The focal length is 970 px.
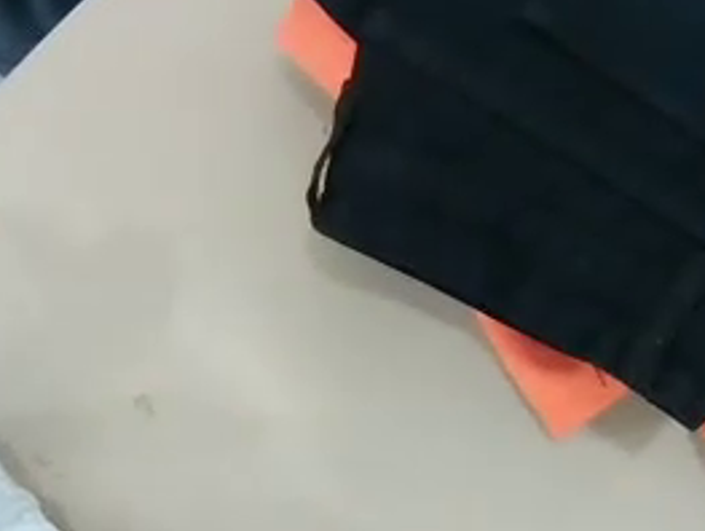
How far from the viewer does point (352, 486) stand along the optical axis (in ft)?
1.39

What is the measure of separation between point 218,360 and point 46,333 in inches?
3.55

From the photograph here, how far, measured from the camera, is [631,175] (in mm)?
355

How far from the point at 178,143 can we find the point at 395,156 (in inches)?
5.71

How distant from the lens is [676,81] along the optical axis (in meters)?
0.36

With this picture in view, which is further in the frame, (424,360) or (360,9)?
(424,360)

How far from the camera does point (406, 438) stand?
42.5cm

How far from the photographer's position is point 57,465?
0.44 metres

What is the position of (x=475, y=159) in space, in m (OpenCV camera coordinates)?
(0.047, -0.041, 0.369)

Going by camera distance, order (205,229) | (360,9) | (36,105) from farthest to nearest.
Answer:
(36,105) → (205,229) → (360,9)

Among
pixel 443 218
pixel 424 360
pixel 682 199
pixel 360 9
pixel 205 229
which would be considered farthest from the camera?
pixel 205 229

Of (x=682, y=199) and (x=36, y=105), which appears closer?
(x=682, y=199)

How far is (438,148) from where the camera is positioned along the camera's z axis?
373mm

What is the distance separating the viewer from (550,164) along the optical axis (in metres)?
0.36

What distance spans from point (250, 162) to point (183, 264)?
0.06 meters

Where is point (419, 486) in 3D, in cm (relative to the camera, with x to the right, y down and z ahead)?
(2.9, 9.7, 41.8)

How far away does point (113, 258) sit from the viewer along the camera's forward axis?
1.528ft

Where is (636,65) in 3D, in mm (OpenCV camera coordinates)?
(109, -80, 363)

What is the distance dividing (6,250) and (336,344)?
0.588 ft

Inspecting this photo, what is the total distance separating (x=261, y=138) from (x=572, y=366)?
0.19 metres

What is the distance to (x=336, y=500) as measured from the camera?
1.384 feet

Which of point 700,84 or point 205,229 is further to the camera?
point 205,229

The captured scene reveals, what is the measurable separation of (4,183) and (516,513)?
30.6 cm
